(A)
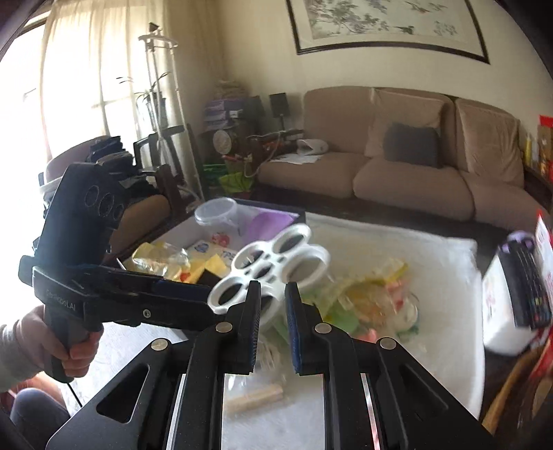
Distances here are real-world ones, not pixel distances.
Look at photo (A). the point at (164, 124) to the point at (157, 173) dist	0.513 m
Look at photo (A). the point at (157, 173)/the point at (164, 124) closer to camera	The point at (157, 173)
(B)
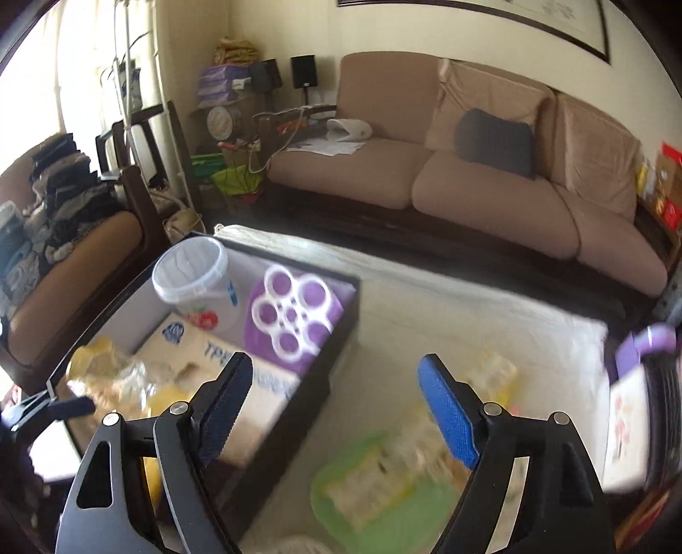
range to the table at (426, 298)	0.382 m
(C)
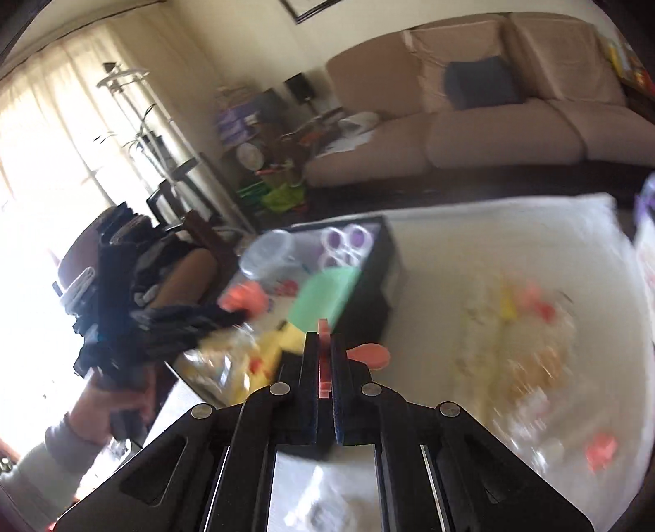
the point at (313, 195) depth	1.288 m
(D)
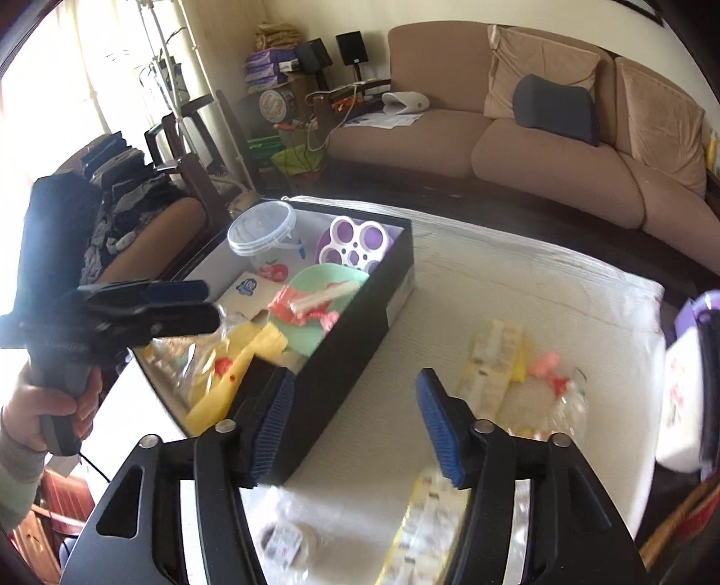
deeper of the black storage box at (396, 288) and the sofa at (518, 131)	The sofa
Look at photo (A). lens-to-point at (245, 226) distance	0.536 m
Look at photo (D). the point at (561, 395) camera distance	0.231 m
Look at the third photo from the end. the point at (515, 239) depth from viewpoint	0.693 m
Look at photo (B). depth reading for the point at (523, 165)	0.793 m
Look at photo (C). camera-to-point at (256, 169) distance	1.731 m
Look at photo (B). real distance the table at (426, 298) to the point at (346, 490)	0.287 m
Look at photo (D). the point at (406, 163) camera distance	0.895 m
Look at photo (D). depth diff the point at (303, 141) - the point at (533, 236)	0.373 m
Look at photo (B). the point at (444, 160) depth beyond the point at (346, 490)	0.693 m
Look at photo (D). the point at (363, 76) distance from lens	1.317 m
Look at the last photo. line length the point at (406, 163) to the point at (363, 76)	0.998 m
